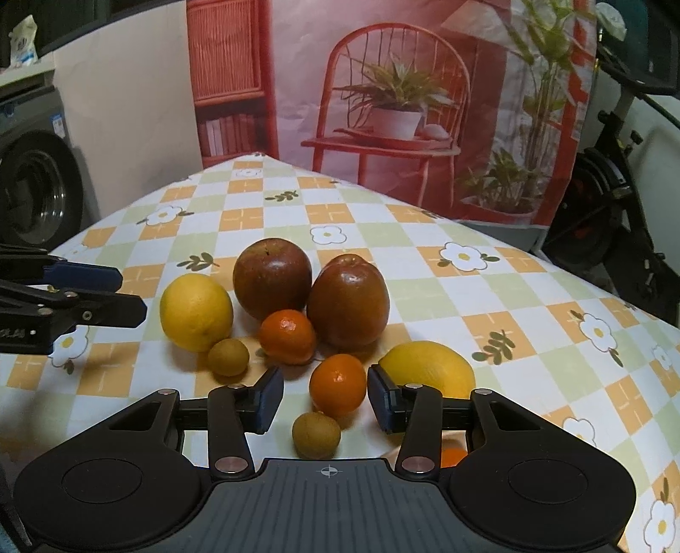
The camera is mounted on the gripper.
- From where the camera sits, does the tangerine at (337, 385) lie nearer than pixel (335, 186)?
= yep
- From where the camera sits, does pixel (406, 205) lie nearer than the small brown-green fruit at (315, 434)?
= nope
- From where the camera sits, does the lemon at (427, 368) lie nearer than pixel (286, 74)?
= yep
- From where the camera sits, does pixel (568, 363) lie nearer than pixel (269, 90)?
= yep
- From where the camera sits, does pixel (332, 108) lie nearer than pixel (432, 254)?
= nope
